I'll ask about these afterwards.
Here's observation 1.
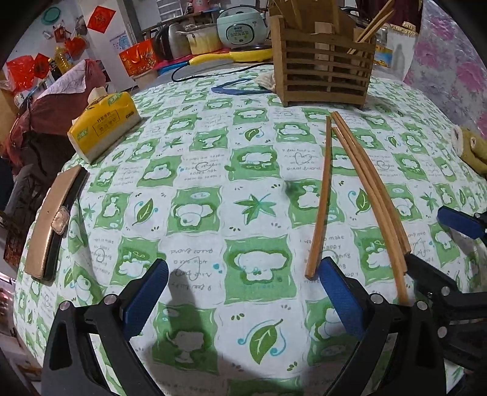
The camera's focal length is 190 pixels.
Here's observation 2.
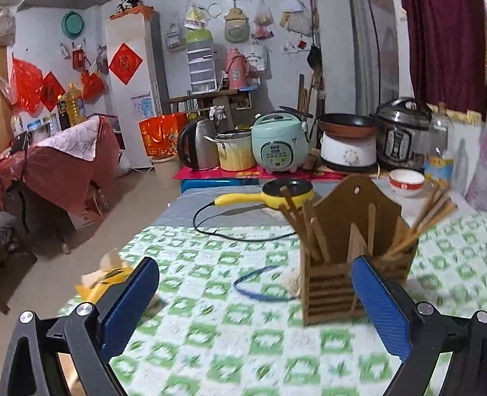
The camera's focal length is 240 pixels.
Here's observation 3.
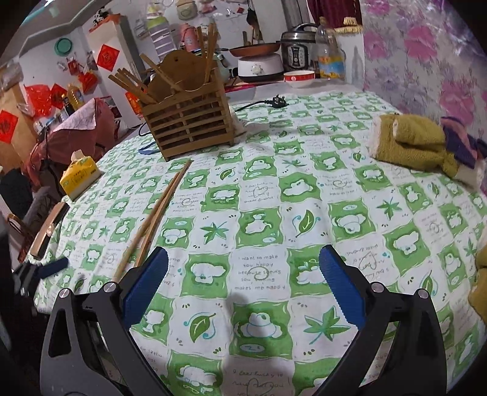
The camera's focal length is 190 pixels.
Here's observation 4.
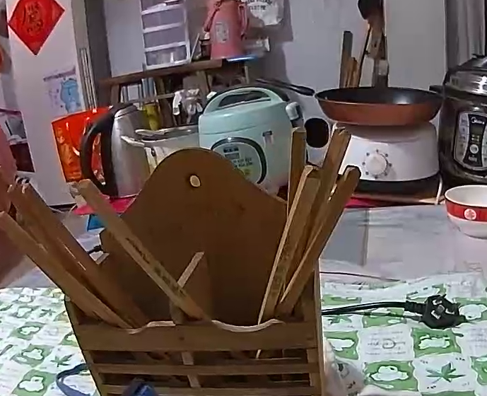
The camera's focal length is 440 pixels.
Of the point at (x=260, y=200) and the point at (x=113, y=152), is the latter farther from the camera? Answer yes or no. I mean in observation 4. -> yes
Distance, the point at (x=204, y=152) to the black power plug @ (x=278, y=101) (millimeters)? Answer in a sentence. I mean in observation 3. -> The black power plug @ (x=278, y=101) lies at a distance from the point at (x=204, y=152) of about 244 millimeters.
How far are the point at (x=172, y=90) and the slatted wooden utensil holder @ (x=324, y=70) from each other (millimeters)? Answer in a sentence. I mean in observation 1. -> The distance of the point at (x=172, y=90) from the slatted wooden utensil holder @ (x=324, y=70) is about 328 millimeters.
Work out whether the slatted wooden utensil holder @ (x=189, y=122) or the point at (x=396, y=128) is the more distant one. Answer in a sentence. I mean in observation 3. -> Out of the slatted wooden utensil holder @ (x=189, y=122) and the point at (x=396, y=128), the one further from the camera is the slatted wooden utensil holder @ (x=189, y=122).
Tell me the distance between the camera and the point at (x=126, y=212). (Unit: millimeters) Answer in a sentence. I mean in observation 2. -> The point at (x=126, y=212) appears at a camera distance of 1747 millimeters.
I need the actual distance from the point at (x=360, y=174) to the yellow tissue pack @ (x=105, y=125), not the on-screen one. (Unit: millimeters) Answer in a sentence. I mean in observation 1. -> Between the point at (x=360, y=174) and the yellow tissue pack @ (x=105, y=125), the distance is 338 millimeters.
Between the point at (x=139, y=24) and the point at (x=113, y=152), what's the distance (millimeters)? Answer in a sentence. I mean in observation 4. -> The 3D distance between the point at (x=139, y=24) and the point at (x=113, y=152) comes to 1685 millimeters.
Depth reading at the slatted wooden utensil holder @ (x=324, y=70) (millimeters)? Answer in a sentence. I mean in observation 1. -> The range from the camera to the slatted wooden utensil holder @ (x=324, y=70) is 189 millimeters.
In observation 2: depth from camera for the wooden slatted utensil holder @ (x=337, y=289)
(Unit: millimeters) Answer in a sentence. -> The camera depth at the wooden slatted utensil holder @ (x=337, y=289) is 266 millimeters.
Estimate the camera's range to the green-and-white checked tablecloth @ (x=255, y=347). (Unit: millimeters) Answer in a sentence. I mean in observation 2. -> By my estimate, the green-and-white checked tablecloth @ (x=255, y=347) is 274 millimeters from the camera.
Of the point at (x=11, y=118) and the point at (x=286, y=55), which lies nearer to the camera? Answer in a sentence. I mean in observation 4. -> The nearer to the camera, of the point at (x=11, y=118) and the point at (x=286, y=55), is the point at (x=286, y=55).
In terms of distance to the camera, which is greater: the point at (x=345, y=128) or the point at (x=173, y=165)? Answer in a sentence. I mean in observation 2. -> Looking at the point at (x=345, y=128) and the point at (x=173, y=165), the one further back is the point at (x=173, y=165).
